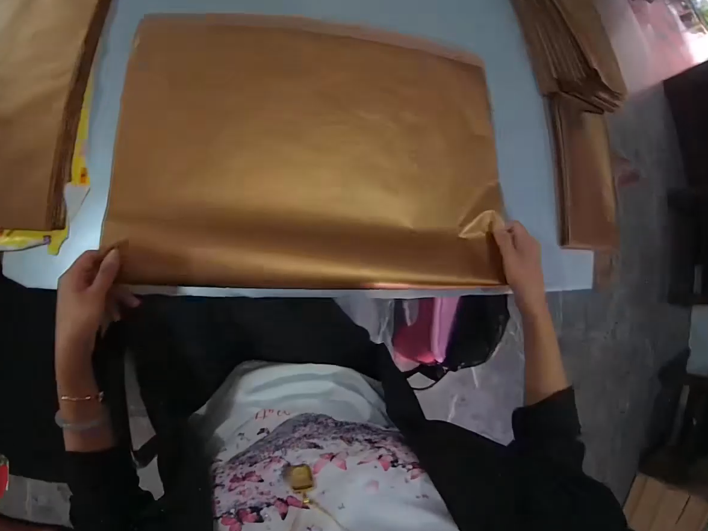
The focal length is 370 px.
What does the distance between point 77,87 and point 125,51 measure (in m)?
0.078

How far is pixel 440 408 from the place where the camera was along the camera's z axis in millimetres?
1072

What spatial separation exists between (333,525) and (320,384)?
23.6 centimetres

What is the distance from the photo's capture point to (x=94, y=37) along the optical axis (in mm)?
327

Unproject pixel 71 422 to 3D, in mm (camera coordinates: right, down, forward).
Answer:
(-281, 173, 274)

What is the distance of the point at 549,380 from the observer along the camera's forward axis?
1.379ft

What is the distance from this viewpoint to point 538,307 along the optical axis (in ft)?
1.419

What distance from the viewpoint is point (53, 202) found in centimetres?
31.7

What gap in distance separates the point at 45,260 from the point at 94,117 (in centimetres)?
18.5

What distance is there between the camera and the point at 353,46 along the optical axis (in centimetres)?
43.3

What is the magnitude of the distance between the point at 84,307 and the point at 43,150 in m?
0.209

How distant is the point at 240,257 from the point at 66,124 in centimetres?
27.6

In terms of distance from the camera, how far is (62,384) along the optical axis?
271 millimetres

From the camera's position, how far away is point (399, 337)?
101.7 centimetres

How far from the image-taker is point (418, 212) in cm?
45.7

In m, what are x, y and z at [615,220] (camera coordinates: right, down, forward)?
(0.522, -0.075, 0.584)

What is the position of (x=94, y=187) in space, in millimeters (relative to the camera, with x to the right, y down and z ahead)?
(-288, -88, 334)
